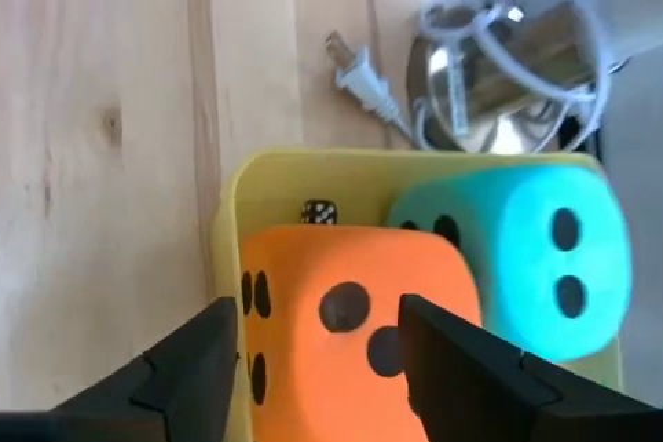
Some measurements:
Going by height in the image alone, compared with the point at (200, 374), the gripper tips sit higher.
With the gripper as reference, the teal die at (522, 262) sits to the right.
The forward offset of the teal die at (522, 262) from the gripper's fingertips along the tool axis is 6 centimetres.
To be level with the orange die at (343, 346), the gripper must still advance 3 centimetres.
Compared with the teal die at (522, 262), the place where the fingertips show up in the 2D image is lower.
